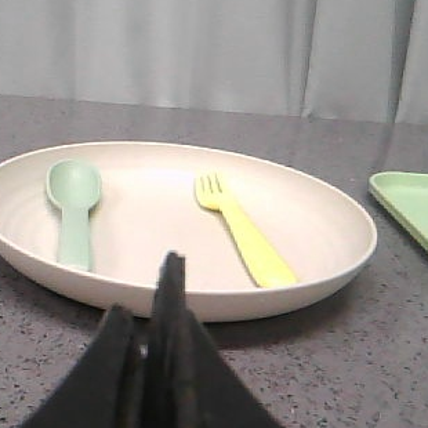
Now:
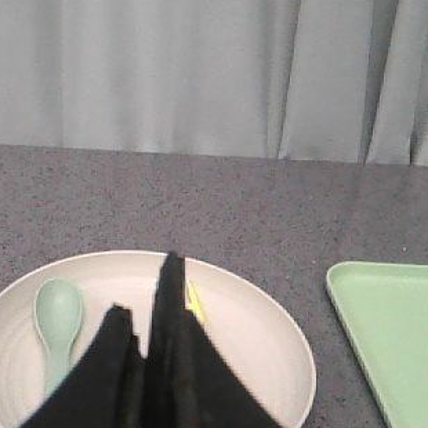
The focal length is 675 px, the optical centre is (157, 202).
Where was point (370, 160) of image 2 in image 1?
[399, 120]
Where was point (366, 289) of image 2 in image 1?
[414, 198]
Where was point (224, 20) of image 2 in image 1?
out of view
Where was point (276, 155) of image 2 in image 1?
[300, 113]
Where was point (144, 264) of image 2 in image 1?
[168, 158]
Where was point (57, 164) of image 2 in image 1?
[69, 110]
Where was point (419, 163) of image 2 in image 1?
out of view
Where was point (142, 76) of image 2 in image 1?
[160, 23]
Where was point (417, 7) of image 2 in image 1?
out of view
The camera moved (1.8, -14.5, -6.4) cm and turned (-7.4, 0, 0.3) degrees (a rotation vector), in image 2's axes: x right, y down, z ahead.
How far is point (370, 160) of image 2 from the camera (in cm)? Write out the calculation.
Same point in image 1: (399, 120)
Lens distortion: small
Without the rotation = (399, 120) rotated by (7.4, 0, -0.3) degrees = (404, 28)
Parallax in y = 28 - 160 = -132 px
Pixels from centre = 28 - 202 = -174 px
Depth = (focal length * move down - pixels from centre * move ahead) / parallax = (675 * (-14.5) - (-174) * (-6.4)) / (-132) = (-9787.5 - 1113.6) / (-132) = -10901.1 / (-132) = 82.6 cm
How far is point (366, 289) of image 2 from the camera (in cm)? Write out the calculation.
Same point in image 1: (414, 198)
Lens distortion: small
Without the rotation = (414, 198) rotated by (7.4, 0, -0.3) degrees = (416, 109)
Parallax in y = 109 - 289 = -180 px
Pixels from centre = 109 - 202 = -93 px
Depth = (focal length * move down - pixels from centre * move ahead) / parallax = (675 * (-14.5) - (-93) * (-6.4)) / (-180) = (-9787.5 - 595.2) / (-180) = -10382.7 / (-180) = 57.7 cm
